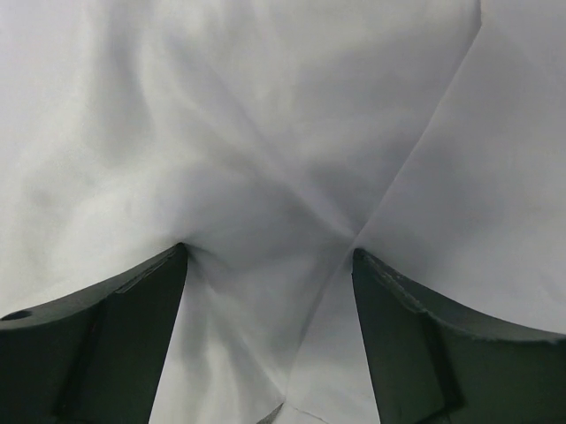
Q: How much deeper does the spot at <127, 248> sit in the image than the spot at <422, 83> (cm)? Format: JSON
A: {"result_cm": 2.1}
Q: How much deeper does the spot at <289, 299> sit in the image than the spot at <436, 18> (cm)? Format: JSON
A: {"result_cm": 3.7}
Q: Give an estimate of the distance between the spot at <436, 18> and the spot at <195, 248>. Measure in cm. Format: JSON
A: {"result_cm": 13.0}
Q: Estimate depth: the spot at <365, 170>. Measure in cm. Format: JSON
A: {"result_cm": 14.1}
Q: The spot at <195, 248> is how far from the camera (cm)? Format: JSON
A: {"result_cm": 15.1}
